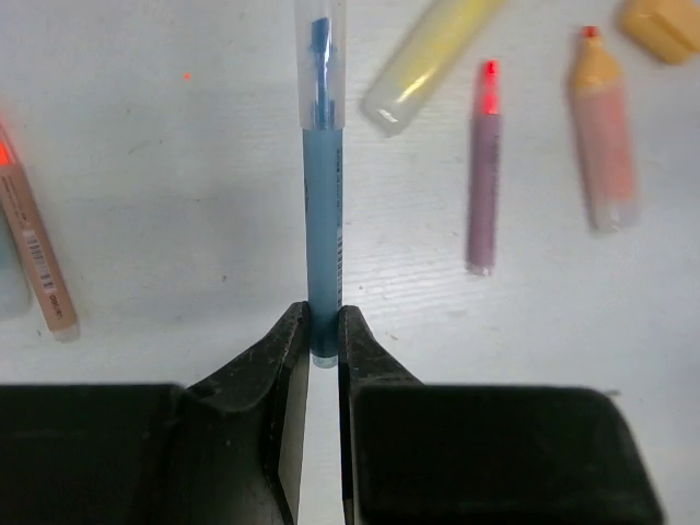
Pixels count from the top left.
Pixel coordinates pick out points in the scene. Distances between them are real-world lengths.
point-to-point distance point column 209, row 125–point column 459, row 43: 12cm.
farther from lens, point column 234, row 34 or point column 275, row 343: Point column 234, row 34.
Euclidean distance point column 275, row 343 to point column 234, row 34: 15cm.
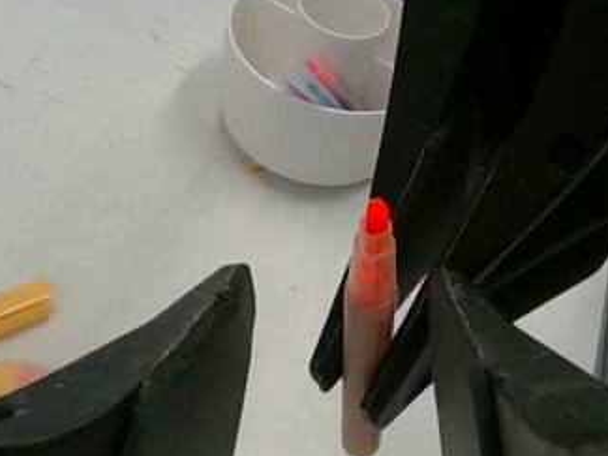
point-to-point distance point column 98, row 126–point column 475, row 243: 43cm.
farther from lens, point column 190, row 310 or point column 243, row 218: Point column 243, row 218.
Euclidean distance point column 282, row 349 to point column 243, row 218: 10cm.
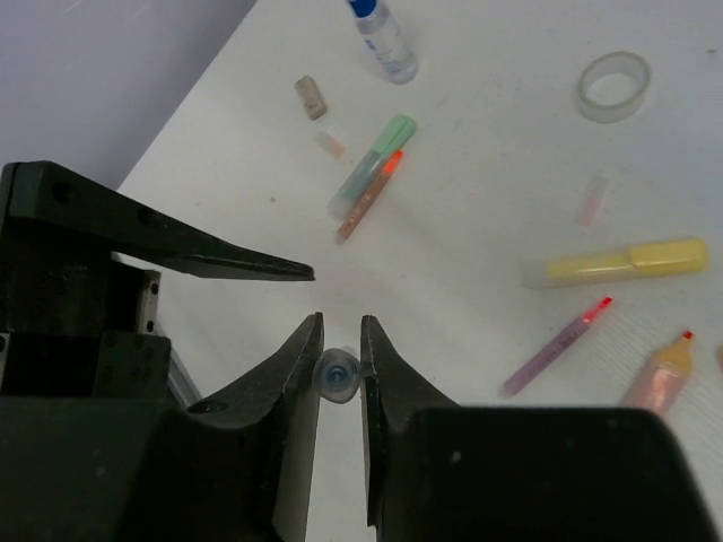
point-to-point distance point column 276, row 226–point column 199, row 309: 13cm.
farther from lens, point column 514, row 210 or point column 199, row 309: Point column 199, row 309.
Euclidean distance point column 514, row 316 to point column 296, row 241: 23cm.
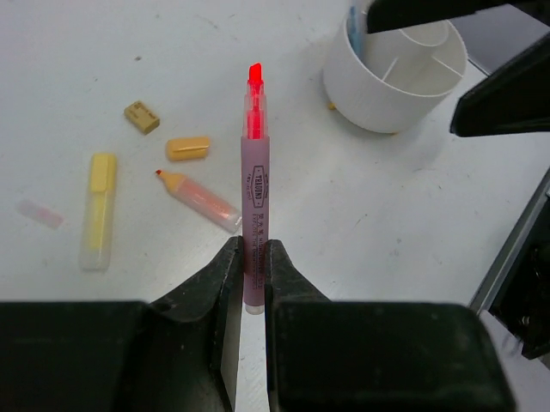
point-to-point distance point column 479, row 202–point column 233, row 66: 36cm.
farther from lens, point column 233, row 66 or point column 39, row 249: Point column 233, row 66.
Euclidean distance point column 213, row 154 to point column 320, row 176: 13cm.
